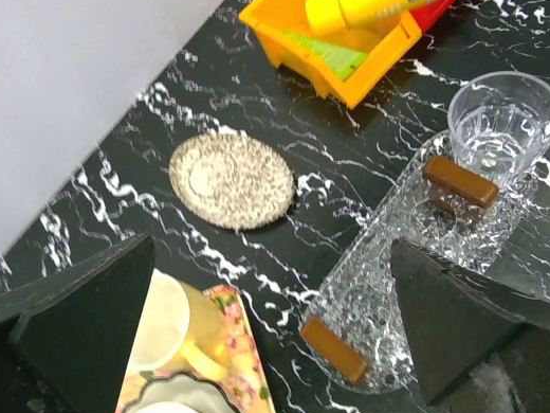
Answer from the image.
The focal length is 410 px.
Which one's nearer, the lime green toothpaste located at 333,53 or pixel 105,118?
The lime green toothpaste located at 333,53

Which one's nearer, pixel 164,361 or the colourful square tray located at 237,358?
Pixel 164,361

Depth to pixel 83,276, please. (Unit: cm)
10.1 cm

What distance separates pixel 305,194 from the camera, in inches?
18.5 in

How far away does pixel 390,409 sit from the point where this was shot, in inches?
14.4 in

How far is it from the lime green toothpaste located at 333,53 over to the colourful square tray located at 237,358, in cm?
35.2 cm

